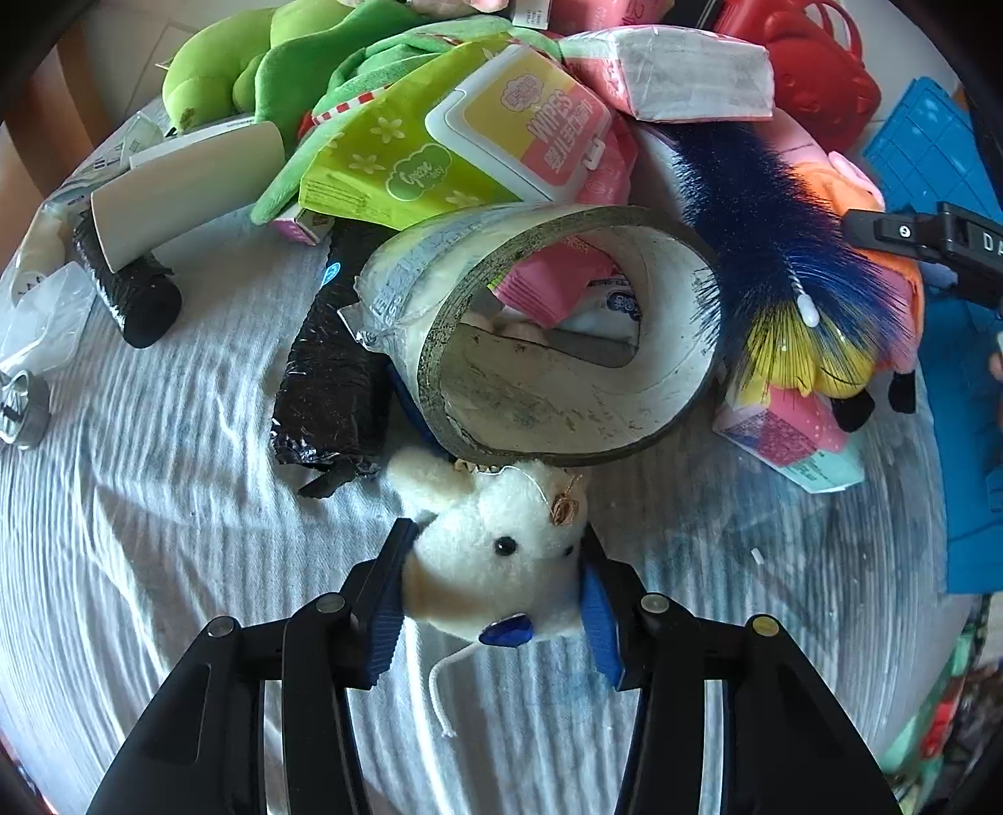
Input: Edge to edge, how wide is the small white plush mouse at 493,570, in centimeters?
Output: 4.5 cm
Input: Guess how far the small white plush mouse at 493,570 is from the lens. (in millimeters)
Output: 95 mm
